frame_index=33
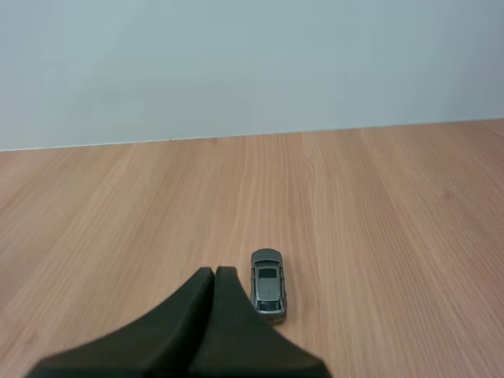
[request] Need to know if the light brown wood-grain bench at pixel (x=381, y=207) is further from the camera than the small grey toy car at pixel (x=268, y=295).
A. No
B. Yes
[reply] B
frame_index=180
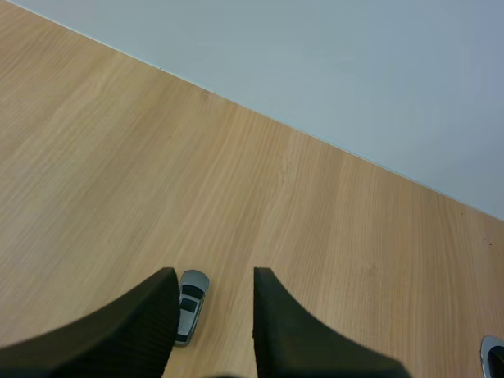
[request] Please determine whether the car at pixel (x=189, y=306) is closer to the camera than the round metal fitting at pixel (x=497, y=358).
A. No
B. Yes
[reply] B
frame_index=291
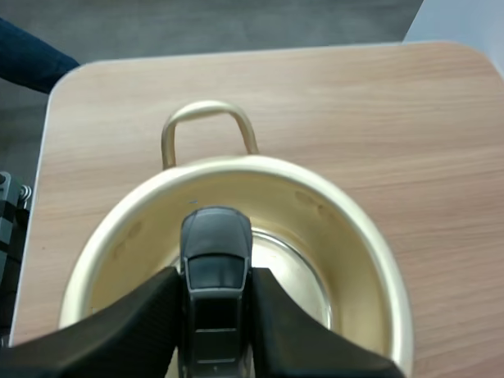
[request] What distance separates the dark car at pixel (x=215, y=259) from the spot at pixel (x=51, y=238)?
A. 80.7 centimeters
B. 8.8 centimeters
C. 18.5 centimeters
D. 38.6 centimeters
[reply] C
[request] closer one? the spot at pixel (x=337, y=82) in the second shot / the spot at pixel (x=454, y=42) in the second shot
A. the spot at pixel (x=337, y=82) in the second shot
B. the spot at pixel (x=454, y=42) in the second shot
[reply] B
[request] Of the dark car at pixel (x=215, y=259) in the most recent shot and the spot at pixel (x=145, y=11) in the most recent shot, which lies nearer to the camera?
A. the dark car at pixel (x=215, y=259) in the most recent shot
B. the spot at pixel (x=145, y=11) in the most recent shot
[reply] A
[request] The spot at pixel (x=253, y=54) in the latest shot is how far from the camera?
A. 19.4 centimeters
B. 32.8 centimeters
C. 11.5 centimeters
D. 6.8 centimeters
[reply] B
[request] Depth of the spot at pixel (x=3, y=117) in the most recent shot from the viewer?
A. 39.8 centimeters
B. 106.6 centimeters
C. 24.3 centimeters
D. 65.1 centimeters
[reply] B
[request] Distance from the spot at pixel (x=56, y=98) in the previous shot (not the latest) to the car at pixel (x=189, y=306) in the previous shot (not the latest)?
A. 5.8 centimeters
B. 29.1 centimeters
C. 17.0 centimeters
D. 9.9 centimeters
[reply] B
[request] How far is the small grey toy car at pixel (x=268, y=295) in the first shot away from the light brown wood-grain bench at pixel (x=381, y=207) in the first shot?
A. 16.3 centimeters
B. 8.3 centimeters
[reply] A
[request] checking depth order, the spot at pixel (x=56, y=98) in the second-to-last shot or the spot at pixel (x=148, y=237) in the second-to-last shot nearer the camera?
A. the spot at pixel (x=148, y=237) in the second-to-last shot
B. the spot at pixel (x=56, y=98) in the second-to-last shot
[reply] A
